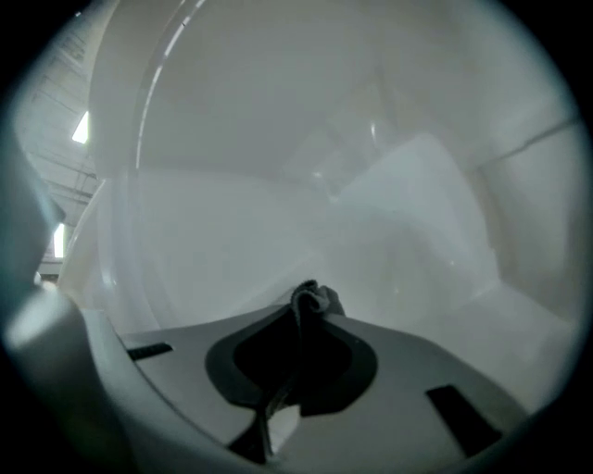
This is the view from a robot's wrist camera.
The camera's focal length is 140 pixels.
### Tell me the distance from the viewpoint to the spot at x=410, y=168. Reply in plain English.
104 mm, roughly.

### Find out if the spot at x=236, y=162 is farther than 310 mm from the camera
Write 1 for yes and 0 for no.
0

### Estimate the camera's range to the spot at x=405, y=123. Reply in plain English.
About 94 mm from the camera.

